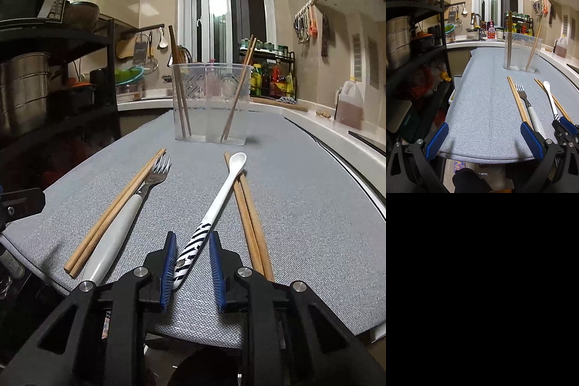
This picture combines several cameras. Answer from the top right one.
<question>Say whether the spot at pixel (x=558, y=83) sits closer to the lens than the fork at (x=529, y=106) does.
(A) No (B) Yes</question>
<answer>A</answer>
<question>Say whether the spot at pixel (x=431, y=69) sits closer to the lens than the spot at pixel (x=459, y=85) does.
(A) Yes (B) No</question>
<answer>B</answer>
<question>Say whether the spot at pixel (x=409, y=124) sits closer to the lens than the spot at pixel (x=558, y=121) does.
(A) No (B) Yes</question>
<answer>A</answer>
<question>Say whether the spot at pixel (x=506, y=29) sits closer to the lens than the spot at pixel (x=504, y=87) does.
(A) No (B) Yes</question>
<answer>A</answer>
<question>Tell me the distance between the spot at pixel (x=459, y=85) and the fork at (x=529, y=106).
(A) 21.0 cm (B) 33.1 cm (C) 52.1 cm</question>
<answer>A</answer>
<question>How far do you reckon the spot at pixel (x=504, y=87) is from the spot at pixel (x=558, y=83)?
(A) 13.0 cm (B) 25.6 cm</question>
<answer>B</answer>
